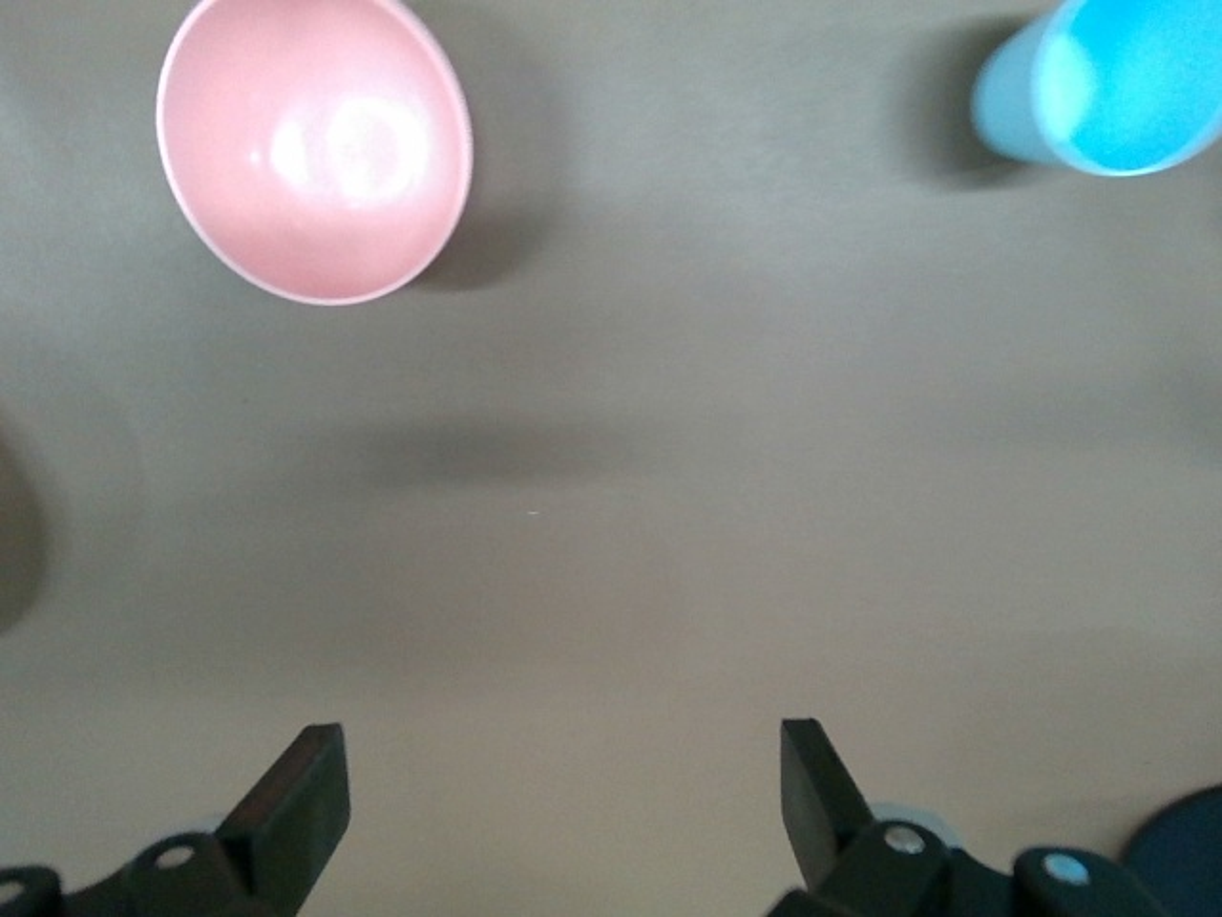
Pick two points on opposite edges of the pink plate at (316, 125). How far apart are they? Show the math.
True size ≈ 14.0 cm
Edges: (161, 152), (470, 152)
Apparent size = 470 - 161 = 309 px
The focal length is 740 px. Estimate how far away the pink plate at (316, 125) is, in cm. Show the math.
Depth = focal length * true size / apparent size = 740 * 14.0 / 309 = 33.5 cm
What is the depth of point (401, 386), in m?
0.41
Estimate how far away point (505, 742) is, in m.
0.49
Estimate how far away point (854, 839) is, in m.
0.11
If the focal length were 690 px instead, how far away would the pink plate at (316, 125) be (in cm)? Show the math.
Depth = focal length * true size / apparent size = 690 * 14.0 / 309 = 31.3 cm
